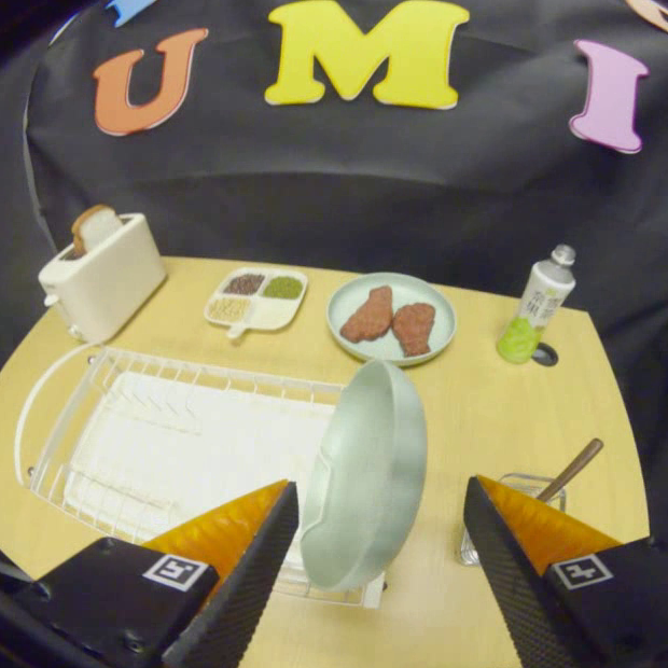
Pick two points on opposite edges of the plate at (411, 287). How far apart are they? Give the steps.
Physical size ~ 21.6 cm
Edges: (327, 306), (454, 329)
Size in pixels = sqrt((454 - 327)**2 + (329 - 306)**2) = 129 px
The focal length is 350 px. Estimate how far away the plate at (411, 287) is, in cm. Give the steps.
Distance = focal length * physical size / size in pixels = 350 * 21.6 / 129 = 58.6 cm
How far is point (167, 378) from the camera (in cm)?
43.6
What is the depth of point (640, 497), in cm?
36.8
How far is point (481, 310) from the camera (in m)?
0.637
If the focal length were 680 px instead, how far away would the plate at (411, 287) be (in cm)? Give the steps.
Distance = focal length * physical size / size in pixels = 680 * 21.6 / 129 = 113.9 cm
